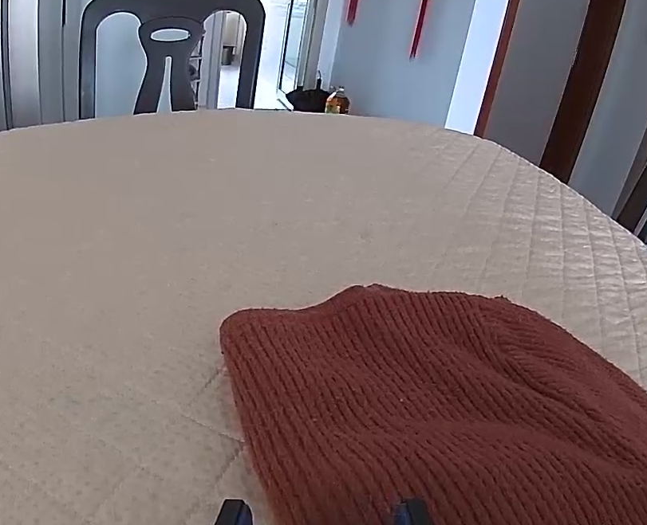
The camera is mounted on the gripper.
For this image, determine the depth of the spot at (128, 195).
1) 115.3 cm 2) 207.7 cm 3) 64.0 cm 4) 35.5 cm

4

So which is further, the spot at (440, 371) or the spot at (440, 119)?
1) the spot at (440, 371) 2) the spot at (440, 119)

2

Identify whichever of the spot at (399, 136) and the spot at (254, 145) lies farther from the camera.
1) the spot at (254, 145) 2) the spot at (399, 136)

2

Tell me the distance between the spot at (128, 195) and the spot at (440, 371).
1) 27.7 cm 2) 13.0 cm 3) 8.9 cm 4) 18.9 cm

1

